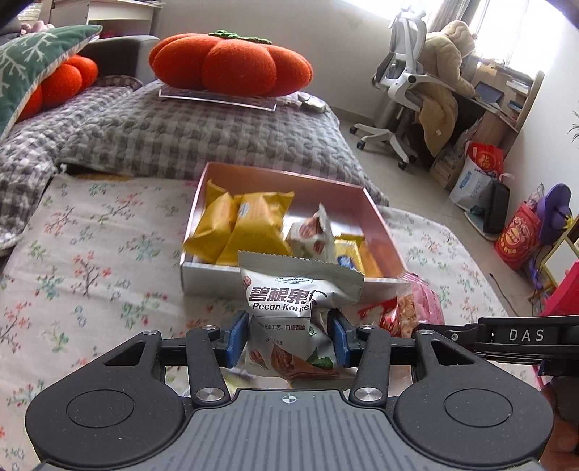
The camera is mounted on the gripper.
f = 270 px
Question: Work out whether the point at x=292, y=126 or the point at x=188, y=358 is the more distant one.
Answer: The point at x=292, y=126.

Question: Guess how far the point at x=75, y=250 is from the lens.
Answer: 0.242 meters.

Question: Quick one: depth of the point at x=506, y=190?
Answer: 1.276 meters.

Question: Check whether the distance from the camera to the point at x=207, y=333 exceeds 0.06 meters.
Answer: Yes.

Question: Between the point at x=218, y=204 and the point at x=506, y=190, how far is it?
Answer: 1.779 meters.

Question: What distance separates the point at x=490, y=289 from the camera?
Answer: 0.420 meters.

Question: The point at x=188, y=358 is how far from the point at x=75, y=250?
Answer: 0.277 meters.

